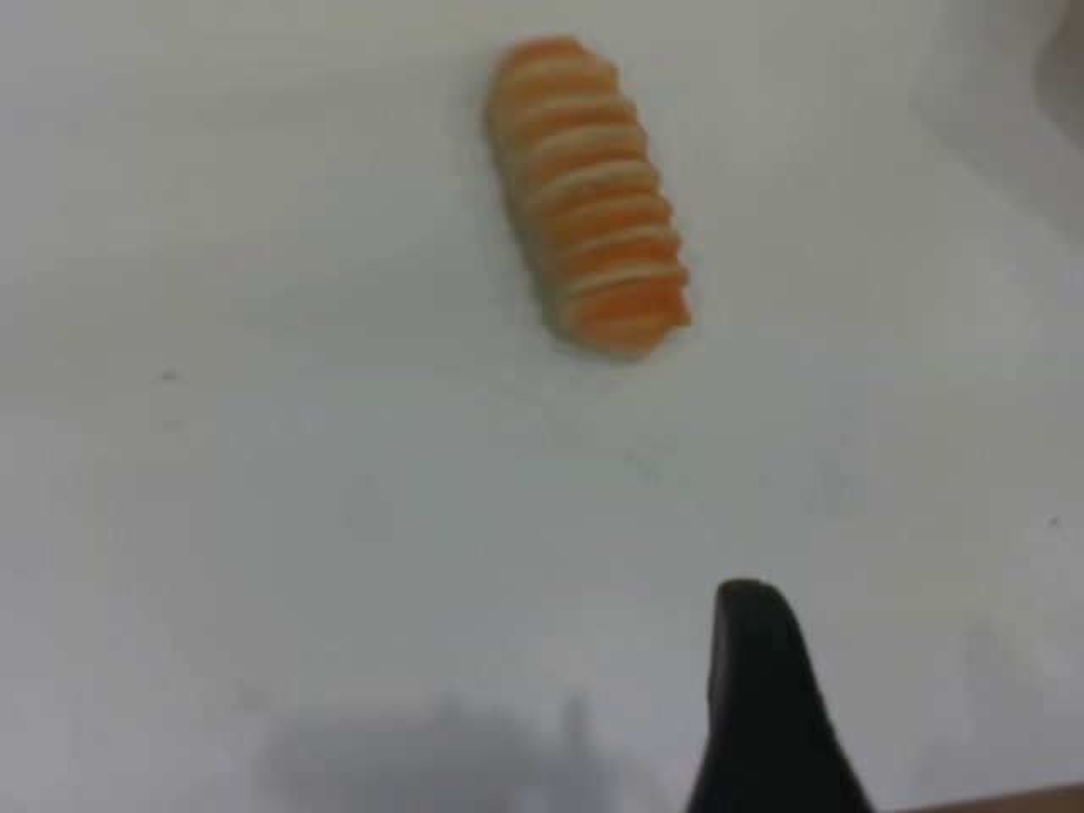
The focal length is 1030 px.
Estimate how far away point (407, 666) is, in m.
0.376
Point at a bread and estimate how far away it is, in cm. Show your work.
Pixel: (588, 193)
Edge pixels: (531, 41), (639, 357)
Size in pixels = √((639 - 531)² + (357 - 41)²) = 334 px
Actual size ≈ 13.4 cm
Distance = focal length · actual size / size in pixels = 1030 · 13.4 / 334 = 41.3 cm
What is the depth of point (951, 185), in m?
0.473
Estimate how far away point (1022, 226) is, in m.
0.469
